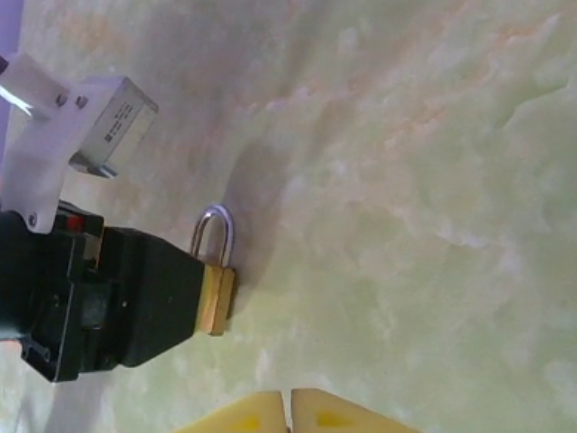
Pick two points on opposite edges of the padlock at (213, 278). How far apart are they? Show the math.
True size ≈ 8.1 cm
Edges: (211, 206), (215, 335)
Size in the image = √((215 - 211)² + (335 - 206)²) = 129 px
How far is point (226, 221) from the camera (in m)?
0.35
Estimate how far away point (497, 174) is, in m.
0.22
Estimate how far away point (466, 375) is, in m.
0.22
